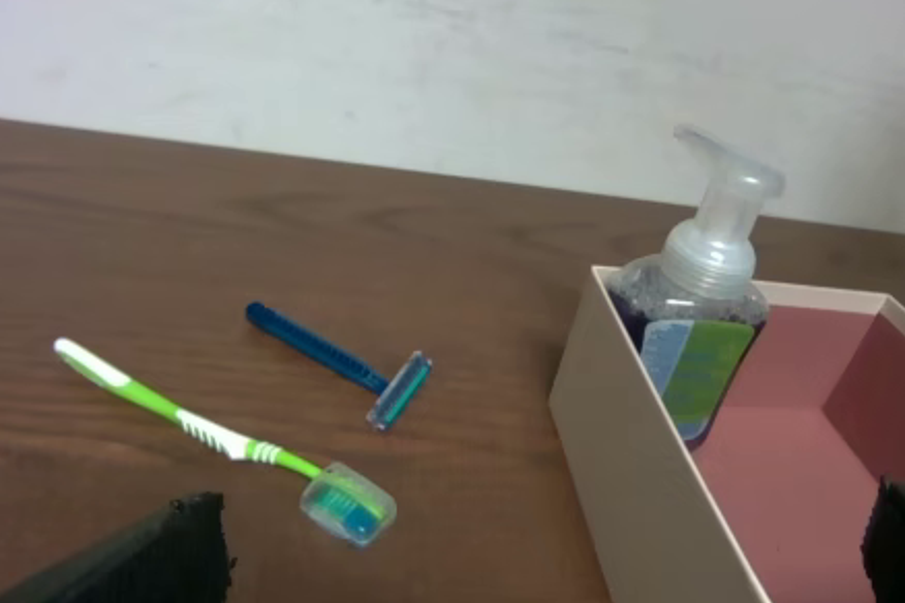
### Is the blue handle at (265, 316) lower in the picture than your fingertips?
No.

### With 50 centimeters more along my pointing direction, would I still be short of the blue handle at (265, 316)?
no

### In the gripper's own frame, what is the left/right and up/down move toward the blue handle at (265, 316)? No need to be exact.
Move 15 centimeters to the left and 11 centimeters down.

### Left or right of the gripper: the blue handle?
Left, no doubt.

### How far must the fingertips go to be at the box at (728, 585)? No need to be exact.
I'd put it at 15 centimeters.

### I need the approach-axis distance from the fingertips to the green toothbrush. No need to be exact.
15 centimeters in the pointing direction.

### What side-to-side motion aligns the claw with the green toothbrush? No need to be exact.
About 8 centimeters to the left, I think.

